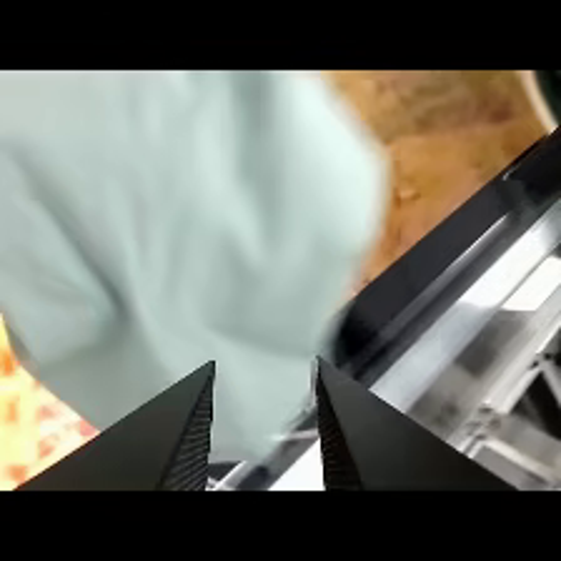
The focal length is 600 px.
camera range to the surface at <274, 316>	51 centimetres
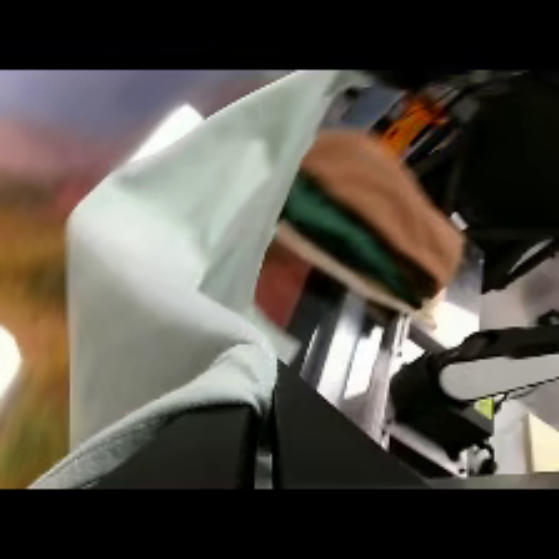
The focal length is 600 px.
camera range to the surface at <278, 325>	85 centimetres
